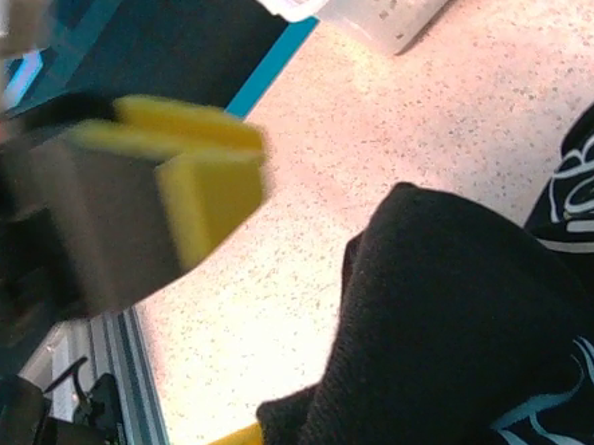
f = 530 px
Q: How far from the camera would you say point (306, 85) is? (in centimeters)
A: 55.9 cm
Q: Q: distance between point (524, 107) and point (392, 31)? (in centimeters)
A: 14.3 cm
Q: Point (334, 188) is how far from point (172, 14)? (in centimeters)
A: 34.1 cm
